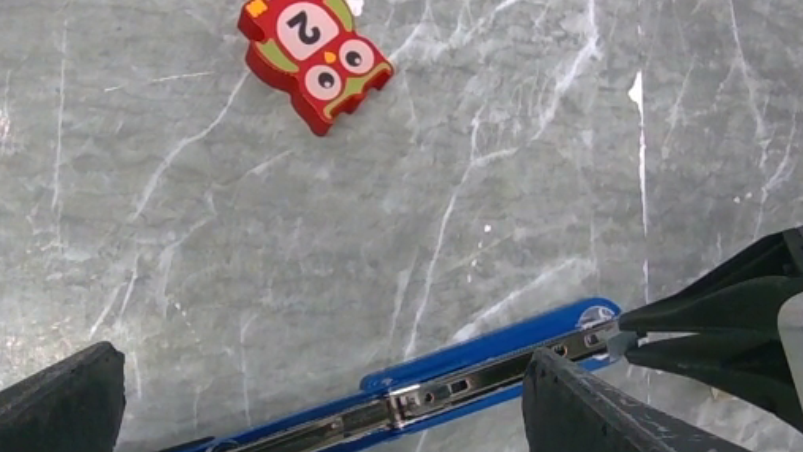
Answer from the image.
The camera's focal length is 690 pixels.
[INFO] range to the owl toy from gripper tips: 8.6 inches.
